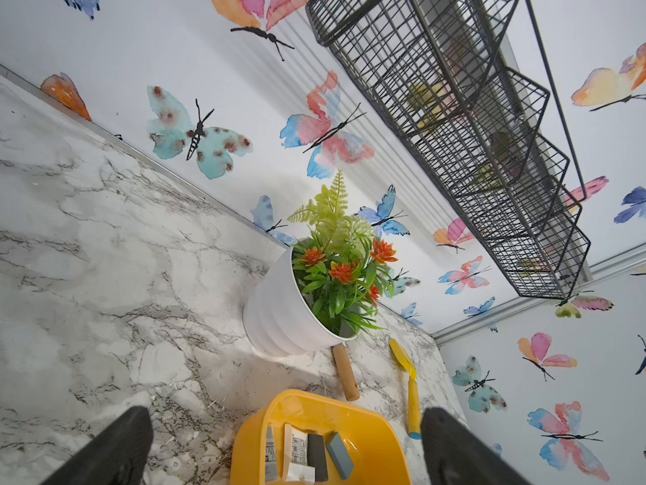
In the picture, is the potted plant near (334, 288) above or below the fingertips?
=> Above
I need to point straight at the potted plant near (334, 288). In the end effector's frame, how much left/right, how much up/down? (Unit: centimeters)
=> Right: 5.7 cm / down: 8.4 cm
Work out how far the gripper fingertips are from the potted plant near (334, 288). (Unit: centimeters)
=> 22.9 cm
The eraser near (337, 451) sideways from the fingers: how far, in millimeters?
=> Right: 69 mm
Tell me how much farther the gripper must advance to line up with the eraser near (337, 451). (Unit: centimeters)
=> 15.8 cm
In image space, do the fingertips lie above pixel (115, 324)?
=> No
